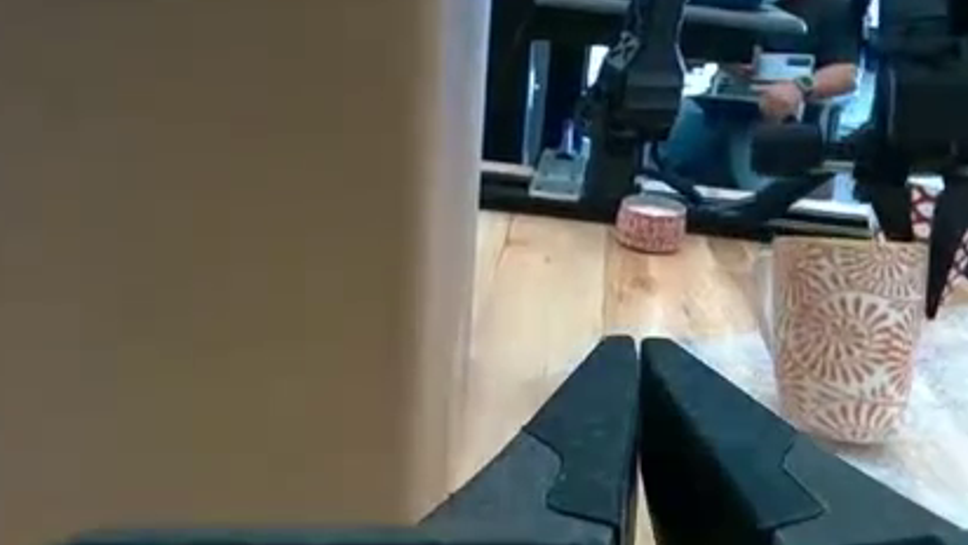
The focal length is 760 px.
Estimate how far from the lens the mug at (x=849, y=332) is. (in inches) Approximately 15.7 in.
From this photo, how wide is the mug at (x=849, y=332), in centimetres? Maybe 7.7 cm.
